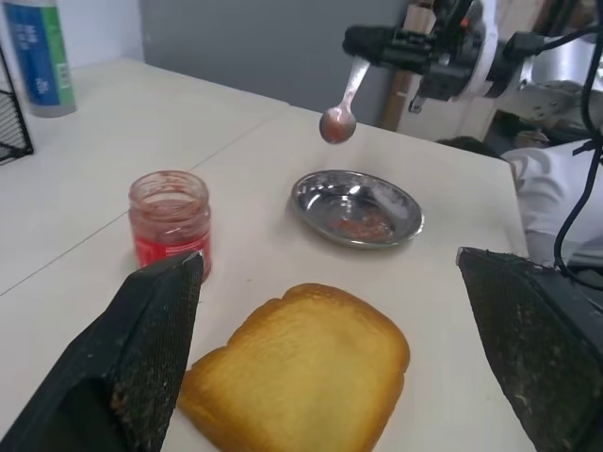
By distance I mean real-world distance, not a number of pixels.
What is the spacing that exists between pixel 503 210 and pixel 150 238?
0.415m

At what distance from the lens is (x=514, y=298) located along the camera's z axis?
7.5 cm

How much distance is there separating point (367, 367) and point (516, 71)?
248 millimetres

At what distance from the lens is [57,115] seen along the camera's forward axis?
50.0 centimetres

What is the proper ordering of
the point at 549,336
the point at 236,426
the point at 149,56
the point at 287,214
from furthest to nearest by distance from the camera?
the point at 149,56, the point at 287,214, the point at 236,426, the point at 549,336

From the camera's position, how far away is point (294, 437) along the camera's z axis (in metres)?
0.188

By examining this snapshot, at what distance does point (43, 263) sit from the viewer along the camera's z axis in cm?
28.5

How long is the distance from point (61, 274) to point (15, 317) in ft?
0.142

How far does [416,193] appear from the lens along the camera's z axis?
463 millimetres

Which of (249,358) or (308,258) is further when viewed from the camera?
(308,258)

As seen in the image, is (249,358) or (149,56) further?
(149,56)

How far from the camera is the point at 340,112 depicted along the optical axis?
286 mm

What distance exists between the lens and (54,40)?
0.460 m

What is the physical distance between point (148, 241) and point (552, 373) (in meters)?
0.236

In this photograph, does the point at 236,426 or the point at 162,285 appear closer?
the point at 162,285

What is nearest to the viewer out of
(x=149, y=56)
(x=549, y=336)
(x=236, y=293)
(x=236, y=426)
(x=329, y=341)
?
(x=549, y=336)

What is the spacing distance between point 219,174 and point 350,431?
0.317m

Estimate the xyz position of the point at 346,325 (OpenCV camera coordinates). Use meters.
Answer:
(0.031, 0.065, 0.254)

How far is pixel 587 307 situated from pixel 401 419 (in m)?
0.192

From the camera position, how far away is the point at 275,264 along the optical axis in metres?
0.323

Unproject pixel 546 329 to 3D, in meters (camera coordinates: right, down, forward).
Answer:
(0.044, 0.017, 0.065)

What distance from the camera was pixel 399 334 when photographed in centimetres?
25.5

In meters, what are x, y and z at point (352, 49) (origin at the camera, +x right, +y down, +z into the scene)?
(0.044, -0.152, 0.311)
